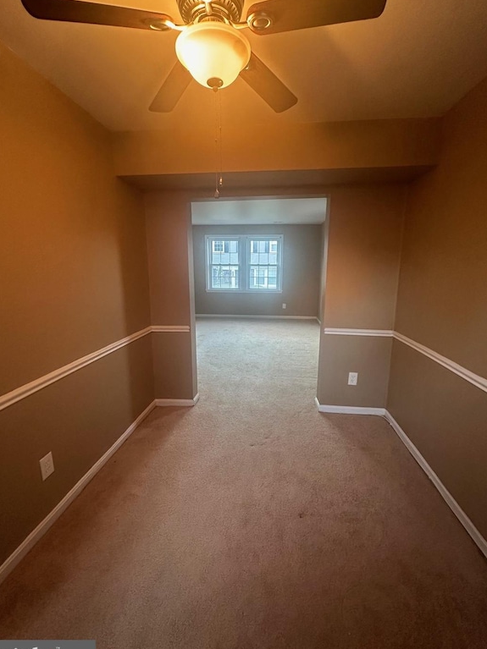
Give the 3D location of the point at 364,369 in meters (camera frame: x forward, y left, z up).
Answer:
(2.54, -1.16, -0.42)

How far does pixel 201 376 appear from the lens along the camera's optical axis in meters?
3.54

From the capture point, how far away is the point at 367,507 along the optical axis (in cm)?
164

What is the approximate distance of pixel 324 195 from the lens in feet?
7.56

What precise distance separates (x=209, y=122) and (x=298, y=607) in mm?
2717

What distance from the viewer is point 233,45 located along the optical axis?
831 millimetres

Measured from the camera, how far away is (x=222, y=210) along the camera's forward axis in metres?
4.70

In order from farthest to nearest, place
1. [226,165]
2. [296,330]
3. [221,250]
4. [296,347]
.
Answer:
1. [221,250]
2. [296,330]
3. [296,347]
4. [226,165]

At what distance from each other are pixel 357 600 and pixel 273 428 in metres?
1.28

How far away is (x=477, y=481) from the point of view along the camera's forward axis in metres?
1.42

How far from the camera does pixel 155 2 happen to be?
100 centimetres

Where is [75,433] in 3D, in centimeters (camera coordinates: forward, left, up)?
(172, 104, -67)

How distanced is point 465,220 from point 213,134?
172 cm

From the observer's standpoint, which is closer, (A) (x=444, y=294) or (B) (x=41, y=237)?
(B) (x=41, y=237)

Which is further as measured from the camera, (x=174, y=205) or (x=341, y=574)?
(x=174, y=205)

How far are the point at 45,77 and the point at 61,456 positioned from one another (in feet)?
6.75

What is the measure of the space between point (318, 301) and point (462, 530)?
5.45 m

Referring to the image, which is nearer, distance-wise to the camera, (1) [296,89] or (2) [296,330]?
(1) [296,89]

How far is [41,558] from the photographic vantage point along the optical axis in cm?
138

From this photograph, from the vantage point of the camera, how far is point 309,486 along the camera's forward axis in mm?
1810

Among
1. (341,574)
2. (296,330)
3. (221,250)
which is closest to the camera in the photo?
(341,574)

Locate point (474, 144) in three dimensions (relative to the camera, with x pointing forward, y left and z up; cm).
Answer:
(143, -128, 100)

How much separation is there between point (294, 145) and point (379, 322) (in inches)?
64.5
